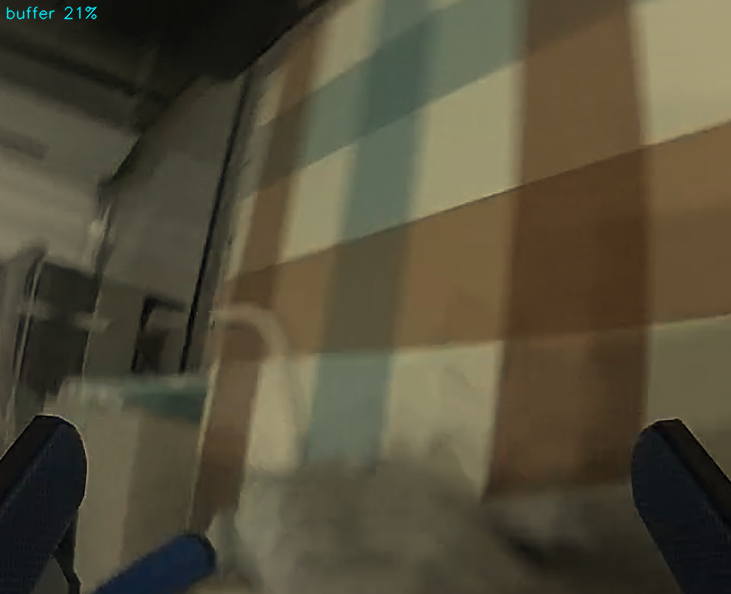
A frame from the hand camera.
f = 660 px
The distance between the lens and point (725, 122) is 16.8 centimetres.
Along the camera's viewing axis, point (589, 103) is 21.7 centimetres out.
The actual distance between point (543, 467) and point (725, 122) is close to 12.0 centimetres.
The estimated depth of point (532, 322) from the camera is 21.7 centimetres.
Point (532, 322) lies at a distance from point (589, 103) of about 8.1 centimetres.
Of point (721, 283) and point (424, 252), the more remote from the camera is point (424, 252).
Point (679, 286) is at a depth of 17.3 centimetres.
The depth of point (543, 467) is 19.8 centimetres.
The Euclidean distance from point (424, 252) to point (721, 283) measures 13.6 centimetres.
